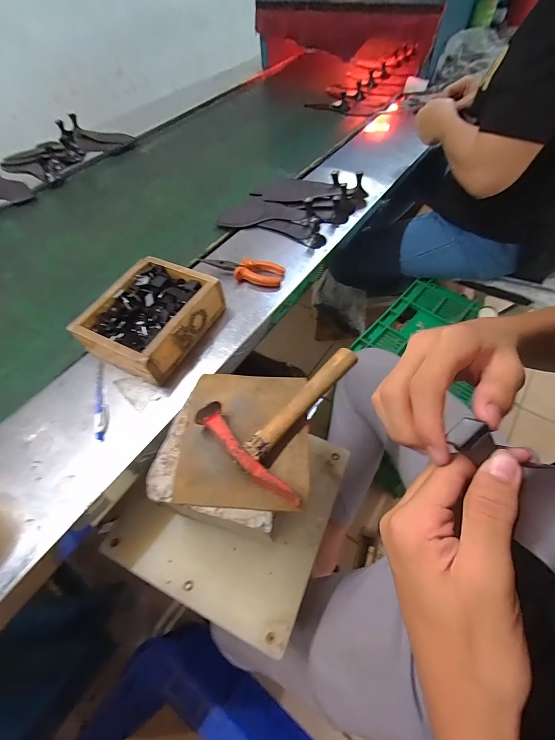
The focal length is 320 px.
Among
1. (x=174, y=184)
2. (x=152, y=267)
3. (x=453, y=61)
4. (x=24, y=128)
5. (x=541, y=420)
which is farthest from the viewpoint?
(x=24, y=128)

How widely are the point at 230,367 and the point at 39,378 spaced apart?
307mm

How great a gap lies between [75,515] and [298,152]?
3.752 feet

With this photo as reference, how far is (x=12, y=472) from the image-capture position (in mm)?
399

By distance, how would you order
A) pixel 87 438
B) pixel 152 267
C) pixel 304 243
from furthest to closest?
1. pixel 304 243
2. pixel 152 267
3. pixel 87 438

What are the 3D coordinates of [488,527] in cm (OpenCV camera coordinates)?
(9.9, 7.4, 14.8)

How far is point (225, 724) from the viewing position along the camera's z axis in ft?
2.032

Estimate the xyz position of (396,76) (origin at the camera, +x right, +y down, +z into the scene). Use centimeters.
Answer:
(40.8, -100.0, 108.0)

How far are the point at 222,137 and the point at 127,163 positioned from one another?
30.9 centimetres

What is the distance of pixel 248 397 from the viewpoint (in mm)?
403

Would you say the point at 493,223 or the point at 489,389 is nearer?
the point at 489,389

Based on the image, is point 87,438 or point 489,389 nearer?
point 489,389

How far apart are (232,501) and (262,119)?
3.907ft

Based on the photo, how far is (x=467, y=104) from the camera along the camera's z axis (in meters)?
0.724

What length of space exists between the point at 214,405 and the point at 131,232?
53.7 centimetres

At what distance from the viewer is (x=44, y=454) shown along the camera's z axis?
16.20 inches

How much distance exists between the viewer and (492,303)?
87.9 centimetres

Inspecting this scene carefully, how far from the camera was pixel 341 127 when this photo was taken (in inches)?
39.26

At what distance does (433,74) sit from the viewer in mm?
982

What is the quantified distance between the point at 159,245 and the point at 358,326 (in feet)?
2.752

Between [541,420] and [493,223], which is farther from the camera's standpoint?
[541,420]

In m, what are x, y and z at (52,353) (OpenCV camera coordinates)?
(-0.378, -0.028, 0.532)

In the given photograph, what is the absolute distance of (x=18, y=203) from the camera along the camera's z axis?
0.816 meters
